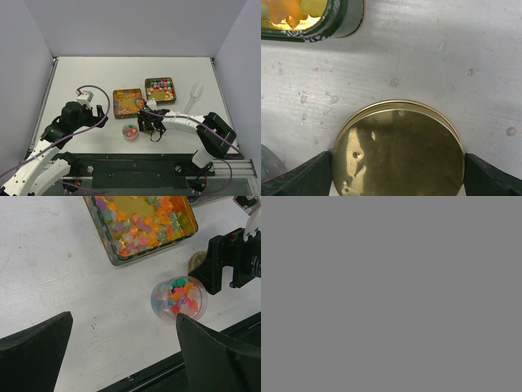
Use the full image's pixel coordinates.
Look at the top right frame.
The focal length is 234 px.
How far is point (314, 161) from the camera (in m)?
0.125
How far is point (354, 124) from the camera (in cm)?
13.0
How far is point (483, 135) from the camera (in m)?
0.145
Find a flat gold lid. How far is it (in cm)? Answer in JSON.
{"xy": [397, 177], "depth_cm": 14.0}
